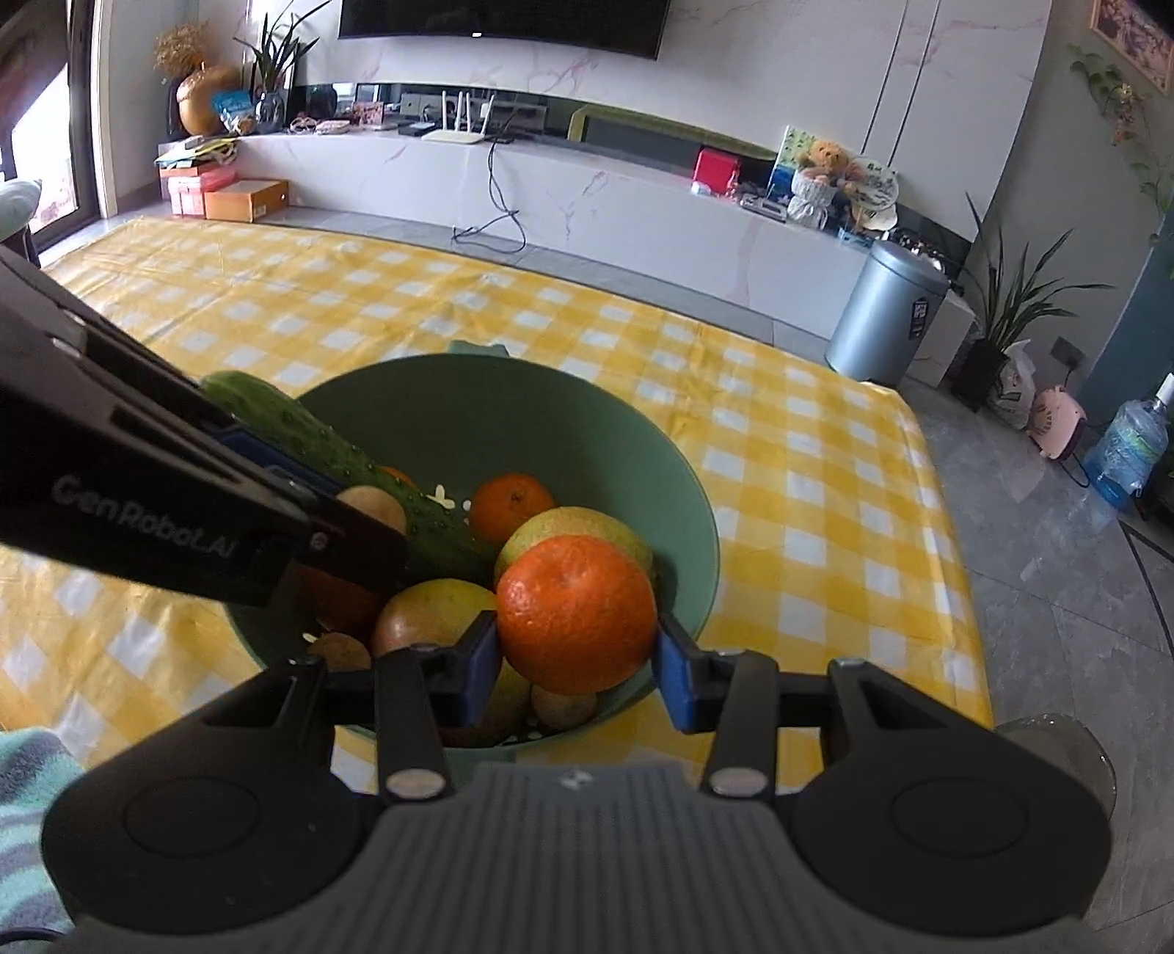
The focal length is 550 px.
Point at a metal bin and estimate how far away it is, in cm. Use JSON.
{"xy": [896, 316], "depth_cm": 123.5}
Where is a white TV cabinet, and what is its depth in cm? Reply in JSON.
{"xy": [514, 191], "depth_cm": 156.6}
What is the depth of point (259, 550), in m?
0.08
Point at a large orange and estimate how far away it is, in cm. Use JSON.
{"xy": [577, 613], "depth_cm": 12.8}
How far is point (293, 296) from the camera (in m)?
0.45
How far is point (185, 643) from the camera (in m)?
0.21
